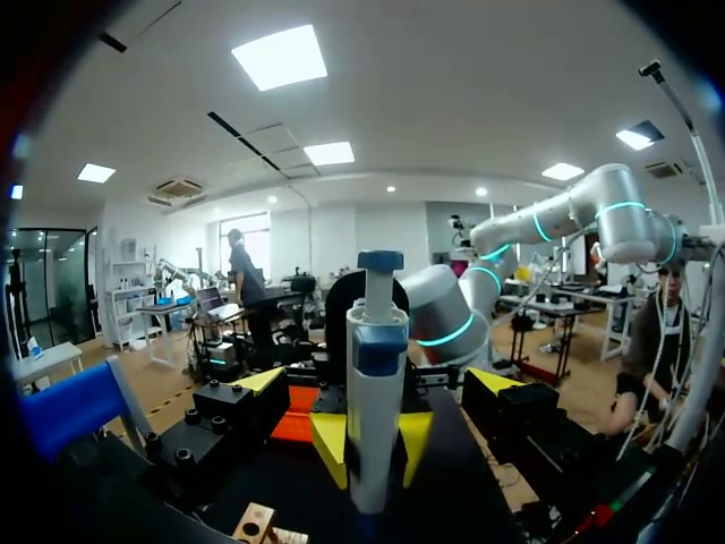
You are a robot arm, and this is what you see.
Depth-wise, which is further back, the point at x=256, y=240 or the point at x=225, y=356?
Answer:
The point at x=256, y=240.
quick check: the point at x=257, y=195 or the point at x=561, y=368 closer to cam?
Answer:
The point at x=561, y=368.
How far is the point at x=561, y=368 located from the point at x=431, y=153?
Answer:
3.18 m.
What is the depth value of the point at x=337, y=214?
Answer:
5.16 m.
Which is closer to the camera if you compare the point at x=431, y=153 and the point at x=318, y=175?
Answer:
The point at x=431, y=153.
Work out how far the point at x=257, y=195 is from the point at x=318, y=175.
Answer:
1.29 m.
